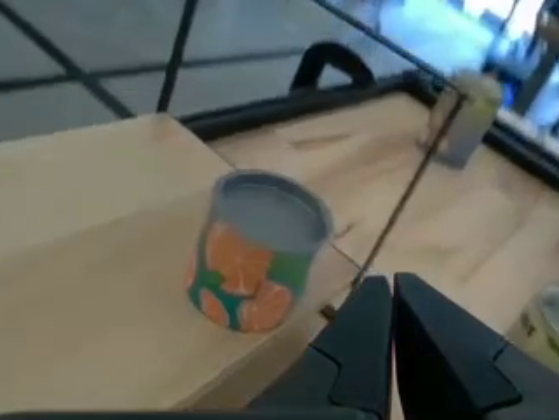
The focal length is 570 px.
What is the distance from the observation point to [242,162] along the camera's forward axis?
0.503 m

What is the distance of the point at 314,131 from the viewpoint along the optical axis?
597 millimetres

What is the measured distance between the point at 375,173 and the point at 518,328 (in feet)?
0.907

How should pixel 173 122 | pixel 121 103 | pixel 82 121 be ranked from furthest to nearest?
pixel 121 103, pixel 82 121, pixel 173 122

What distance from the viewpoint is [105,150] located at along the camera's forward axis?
378mm

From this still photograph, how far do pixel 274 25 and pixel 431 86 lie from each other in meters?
2.863

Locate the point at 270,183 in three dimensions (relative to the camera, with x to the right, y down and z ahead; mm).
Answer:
(-4, -14, 307)

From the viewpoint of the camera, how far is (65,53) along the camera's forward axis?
2.350 metres

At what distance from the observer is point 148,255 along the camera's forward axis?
31.6 centimetres

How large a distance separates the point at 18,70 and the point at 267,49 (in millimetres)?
1382

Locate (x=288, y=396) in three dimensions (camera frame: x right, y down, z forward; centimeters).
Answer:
(0.1, 2.0, 6.2)

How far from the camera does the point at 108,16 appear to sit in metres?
2.783

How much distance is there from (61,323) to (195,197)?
4.97 inches

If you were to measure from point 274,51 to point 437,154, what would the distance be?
2.661m

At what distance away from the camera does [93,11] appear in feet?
9.101

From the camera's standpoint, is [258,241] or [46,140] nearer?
[258,241]

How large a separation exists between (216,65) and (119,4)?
643mm

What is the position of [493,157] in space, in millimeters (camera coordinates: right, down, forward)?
(278, -68, 705)

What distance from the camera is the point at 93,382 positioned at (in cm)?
24.8

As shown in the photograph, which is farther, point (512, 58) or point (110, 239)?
point (512, 58)

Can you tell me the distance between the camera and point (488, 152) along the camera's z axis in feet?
2.350

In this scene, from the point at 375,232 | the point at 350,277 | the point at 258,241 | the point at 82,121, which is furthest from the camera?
the point at 82,121

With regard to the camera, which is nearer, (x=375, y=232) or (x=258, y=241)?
(x=258, y=241)
